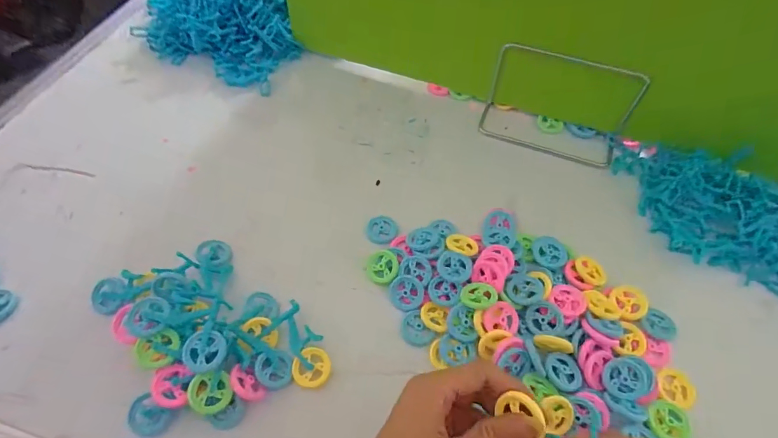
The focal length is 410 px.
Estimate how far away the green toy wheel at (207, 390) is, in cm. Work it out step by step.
Edge pixels: (186, 394), (234, 394)
Real size ≈ 3.3 cm
Size in pixels = 234 − 186 = 48 px
Depth = focal length × real size ÷ size in pixels = 410 × 3.3 ÷ 48 = 28.2 cm
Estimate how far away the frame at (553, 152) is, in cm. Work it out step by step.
Edge pixels: (491, 83), (627, 123)
Real size ≈ 15.0 cm
Size in pixels = √((627 − 491)² + (123 − 83)²) = 142 px
Depth = focal length × real size ÷ size in pixels = 410 × 15.0 ÷ 142 = 43.3 cm
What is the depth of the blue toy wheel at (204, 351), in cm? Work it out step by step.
Edge pixels: (181, 351), (227, 351)
Real size ≈ 3.3 cm
Size in pixels = 227 − 181 = 46 px
Depth = focal length × real size ÷ size in pixels = 410 × 3.3 ÷ 46 = 29.4 cm
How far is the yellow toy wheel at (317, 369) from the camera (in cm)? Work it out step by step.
Edge pixels: (311, 346), (311, 388)
Real size ≈ 3.3 cm
Size in pixels = 388 − 346 = 42 px
Depth = focal length × real size ÷ size in pixels = 410 × 3.3 ÷ 42 = 32.2 cm
